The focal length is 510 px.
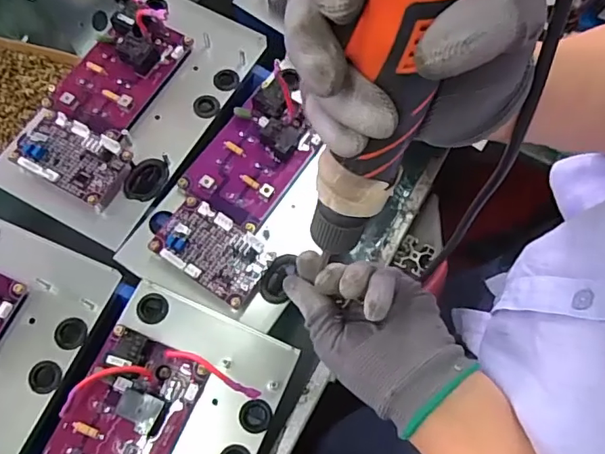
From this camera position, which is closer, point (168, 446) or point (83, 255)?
point (168, 446)

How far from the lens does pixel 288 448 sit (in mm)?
486

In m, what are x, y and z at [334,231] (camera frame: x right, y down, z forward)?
(0.018, 0.002, 0.286)

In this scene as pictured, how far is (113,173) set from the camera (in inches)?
17.71

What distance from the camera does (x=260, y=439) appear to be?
398mm

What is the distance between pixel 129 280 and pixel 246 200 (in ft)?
0.403

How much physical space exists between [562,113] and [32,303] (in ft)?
1.370

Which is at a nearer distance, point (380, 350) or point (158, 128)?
point (380, 350)

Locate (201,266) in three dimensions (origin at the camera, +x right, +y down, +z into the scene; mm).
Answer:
(-85, 33, 426)

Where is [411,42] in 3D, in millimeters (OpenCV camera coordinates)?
(40, -68, 190)

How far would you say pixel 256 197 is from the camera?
464mm

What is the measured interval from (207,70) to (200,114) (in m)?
0.053

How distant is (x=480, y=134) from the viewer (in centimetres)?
26.1

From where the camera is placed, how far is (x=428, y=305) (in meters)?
0.338

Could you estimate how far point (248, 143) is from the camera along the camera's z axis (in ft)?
1.580

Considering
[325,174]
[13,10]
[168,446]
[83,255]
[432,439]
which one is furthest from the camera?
[13,10]

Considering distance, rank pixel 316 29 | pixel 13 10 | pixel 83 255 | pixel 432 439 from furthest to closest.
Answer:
pixel 13 10 → pixel 83 255 → pixel 432 439 → pixel 316 29

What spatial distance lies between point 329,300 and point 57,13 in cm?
57.5

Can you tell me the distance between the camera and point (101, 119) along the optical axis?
485 mm

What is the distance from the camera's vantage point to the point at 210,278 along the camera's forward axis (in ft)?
1.387

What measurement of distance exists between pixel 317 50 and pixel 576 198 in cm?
29.0

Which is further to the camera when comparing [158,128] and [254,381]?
[158,128]

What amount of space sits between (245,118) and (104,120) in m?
0.133
